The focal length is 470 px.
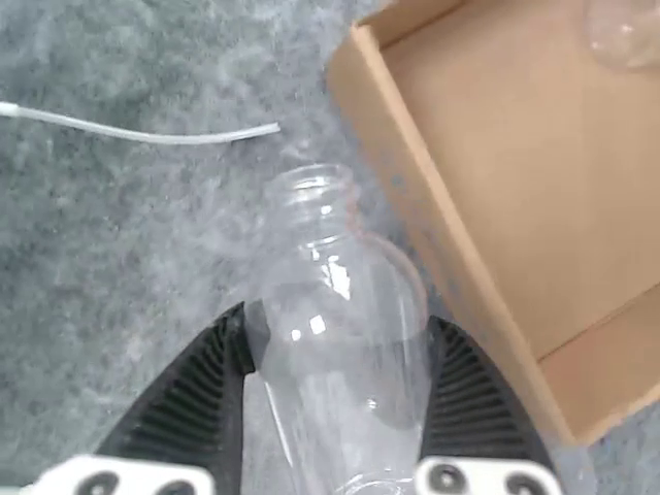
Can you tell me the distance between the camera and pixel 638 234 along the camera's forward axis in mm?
219

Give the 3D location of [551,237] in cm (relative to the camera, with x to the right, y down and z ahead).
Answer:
(10.2, -0.4, 21.3)

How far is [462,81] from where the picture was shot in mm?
201

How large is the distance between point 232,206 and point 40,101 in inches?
3.21

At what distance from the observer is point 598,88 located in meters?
0.209

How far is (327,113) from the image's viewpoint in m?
0.193

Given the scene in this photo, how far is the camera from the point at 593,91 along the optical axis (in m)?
0.209

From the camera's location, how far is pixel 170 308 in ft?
0.626

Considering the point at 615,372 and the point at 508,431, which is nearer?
the point at 508,431

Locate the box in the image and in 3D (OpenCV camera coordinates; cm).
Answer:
[485,206], at (7.0, -1.8, 20.6)

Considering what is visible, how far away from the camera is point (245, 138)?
190mm

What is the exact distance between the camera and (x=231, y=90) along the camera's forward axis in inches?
7.39

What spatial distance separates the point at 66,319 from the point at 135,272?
3.2 cm

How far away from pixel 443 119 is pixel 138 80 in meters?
0.125

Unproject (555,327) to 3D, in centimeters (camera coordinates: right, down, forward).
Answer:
(10.5, 3.7, 21.5)

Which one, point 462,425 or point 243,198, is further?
point 243,198

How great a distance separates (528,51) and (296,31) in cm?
10.1
